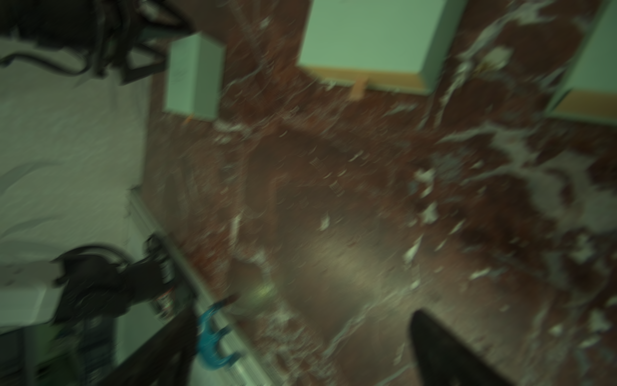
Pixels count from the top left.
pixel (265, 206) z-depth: 24.8 cm
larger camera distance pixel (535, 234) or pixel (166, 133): Pixel (166, 133)
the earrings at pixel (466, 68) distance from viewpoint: 12.8 cm
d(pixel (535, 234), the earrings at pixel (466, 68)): 9.4 cm
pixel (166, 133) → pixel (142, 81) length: 22.2 cm
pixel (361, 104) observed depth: 17.5 cm
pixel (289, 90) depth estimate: 22.3 cm
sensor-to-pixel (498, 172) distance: 12.4 cm
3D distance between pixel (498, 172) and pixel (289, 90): 18.2 cm
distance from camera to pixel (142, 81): 53.2 cm
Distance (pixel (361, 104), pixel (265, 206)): 14.2 cm
